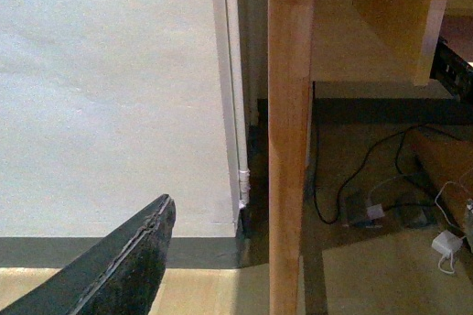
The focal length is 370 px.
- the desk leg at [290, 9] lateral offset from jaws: 0.006 m to the left.
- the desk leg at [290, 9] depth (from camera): 0.295 m.
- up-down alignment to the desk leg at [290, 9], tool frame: 0.009 m up.
